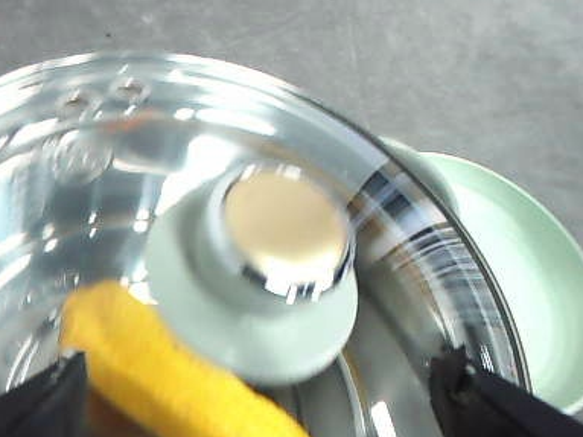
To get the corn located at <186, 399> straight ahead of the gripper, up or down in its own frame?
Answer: Down.
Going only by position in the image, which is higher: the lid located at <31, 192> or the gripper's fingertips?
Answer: The lid located at <31, 192>.
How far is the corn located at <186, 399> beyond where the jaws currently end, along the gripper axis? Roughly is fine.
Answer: Approx. 12 cm.
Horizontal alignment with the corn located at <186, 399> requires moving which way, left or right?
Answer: left
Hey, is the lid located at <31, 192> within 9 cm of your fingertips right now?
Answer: No
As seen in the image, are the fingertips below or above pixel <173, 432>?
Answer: Above.
